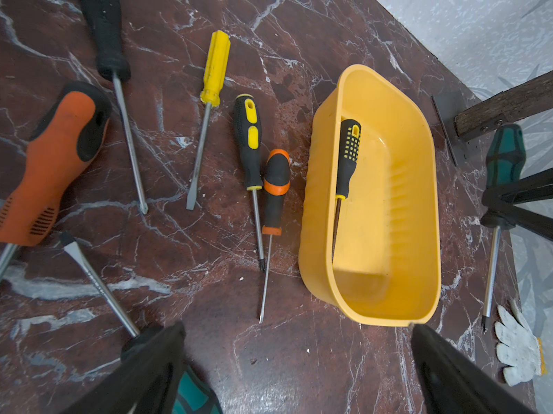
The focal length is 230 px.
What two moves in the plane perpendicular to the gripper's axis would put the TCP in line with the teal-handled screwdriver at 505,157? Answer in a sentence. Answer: Move the gripper 22.3 cm to the right and 2.0 cm up.
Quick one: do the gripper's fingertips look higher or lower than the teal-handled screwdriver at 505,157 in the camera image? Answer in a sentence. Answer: In the camera image, the gripper's fingertips appear lower than the teal-handled screwdriver at 505,157.
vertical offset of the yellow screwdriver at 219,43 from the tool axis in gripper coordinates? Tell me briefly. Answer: The gripper should go 11.6 cm up.
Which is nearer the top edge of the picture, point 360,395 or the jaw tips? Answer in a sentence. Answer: The jaw tips are closer to the top edge than point 360,395.
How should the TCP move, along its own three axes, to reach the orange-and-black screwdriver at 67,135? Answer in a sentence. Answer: It's 13.7 cm to the left, 6.0 cm up and 8.0 cm forward in the gripper's frame.
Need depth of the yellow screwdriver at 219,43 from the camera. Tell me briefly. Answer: The yellow screwdriver at 219,43 sits about 21.6 cm away.
